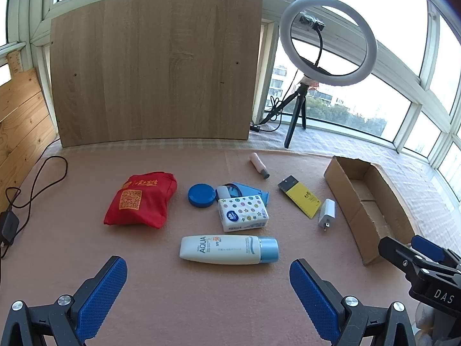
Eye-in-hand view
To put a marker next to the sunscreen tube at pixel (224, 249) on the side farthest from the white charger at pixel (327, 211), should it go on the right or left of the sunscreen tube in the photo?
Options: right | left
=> left
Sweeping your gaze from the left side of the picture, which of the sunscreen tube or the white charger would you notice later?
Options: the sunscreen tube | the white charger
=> the white charger
